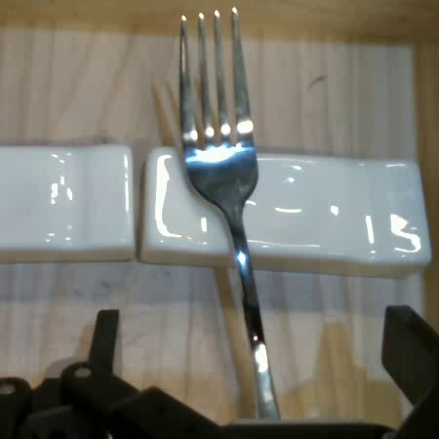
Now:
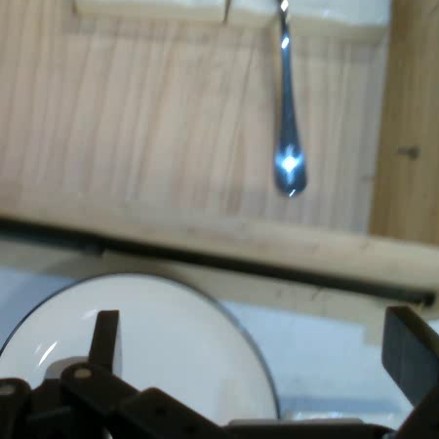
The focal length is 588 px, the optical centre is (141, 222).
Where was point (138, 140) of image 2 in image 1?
out of view
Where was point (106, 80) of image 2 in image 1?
out of view
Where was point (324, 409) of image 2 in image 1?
out of view
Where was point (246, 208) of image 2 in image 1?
out of view
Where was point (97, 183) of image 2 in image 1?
out of view
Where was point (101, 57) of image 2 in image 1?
out of view
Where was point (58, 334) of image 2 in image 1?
out of view
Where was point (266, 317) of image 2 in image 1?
out of view
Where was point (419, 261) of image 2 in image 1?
out of view
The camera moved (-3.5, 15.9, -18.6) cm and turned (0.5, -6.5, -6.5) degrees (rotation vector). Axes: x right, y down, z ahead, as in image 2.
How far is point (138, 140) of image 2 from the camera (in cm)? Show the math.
Same point in image 1: out of view, so can't triangulate
Estimated depth ~ 41.1 cm
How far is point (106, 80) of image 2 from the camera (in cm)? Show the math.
Same point in image 1: out of view, so can't triangulate
Estimated depth ~ 42.0 cm
